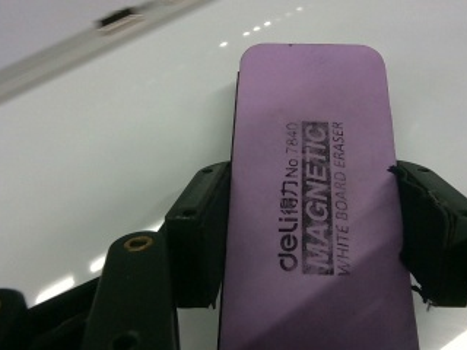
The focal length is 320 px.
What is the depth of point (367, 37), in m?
0.149
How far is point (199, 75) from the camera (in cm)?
14.3
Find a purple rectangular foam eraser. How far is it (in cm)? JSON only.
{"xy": [317, 280], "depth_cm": 7.7}
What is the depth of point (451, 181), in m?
0.124
